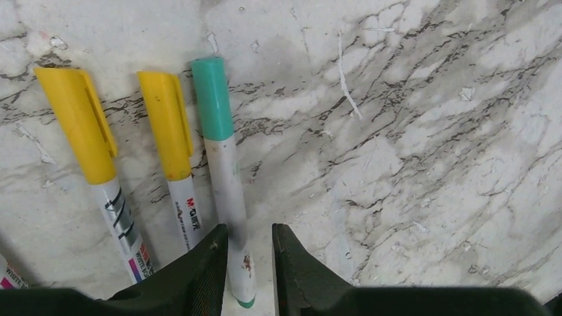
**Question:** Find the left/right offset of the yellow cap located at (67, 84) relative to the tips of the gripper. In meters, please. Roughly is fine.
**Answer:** That's 0.06 meters left.

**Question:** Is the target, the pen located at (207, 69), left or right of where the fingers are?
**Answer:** Left.

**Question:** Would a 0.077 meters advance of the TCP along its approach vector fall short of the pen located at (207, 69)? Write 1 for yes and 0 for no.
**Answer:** 0

